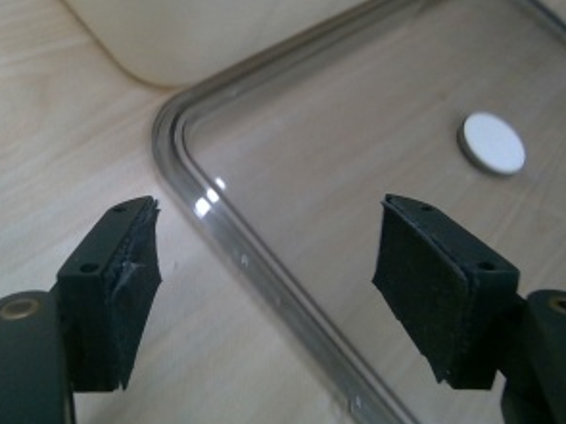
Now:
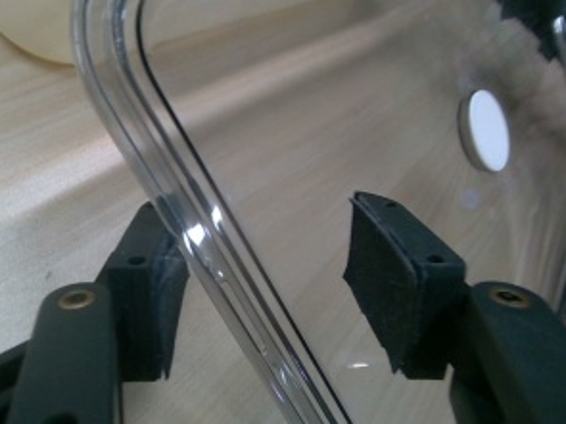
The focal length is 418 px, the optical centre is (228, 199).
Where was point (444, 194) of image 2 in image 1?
[542, 173]
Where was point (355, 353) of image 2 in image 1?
hidden
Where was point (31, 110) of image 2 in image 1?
[151, 129]
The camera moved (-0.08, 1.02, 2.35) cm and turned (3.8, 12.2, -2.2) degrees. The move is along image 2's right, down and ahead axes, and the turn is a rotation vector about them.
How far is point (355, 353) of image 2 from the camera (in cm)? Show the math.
Same point in image 1: hidden, so can't triangulate
Depth by eye ≈ 14.0 cm
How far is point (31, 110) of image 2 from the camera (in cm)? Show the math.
Same point in image 1: (151, 129)
Lens distortion: small
Corrected for the turn = (151, 129) rotated by (-3.8, -12.2, 2.2) degrees = (57, 149)
Shift in y = 149 - 110 = 39 px
Pixels from centre = 149 - 199 = -50 px
Depth = (focal length * move down - pixels from centre * move ahead) / shift = (418 * 1.02 - (-50) * 2.35) / 39 = (426.36 - (-117.5)) / 39 = 543.86 / 39 = 13.9 cm
